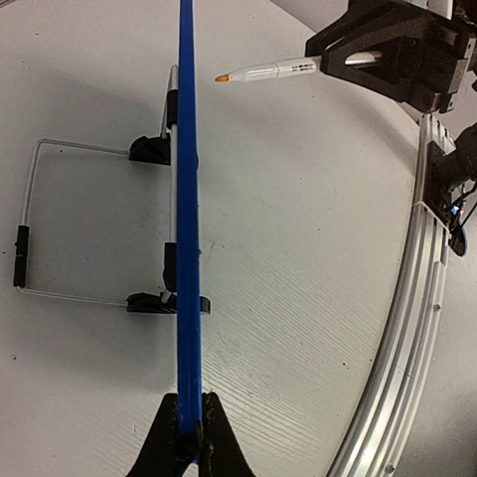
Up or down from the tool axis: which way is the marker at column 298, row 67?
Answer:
up
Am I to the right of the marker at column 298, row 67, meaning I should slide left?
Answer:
no
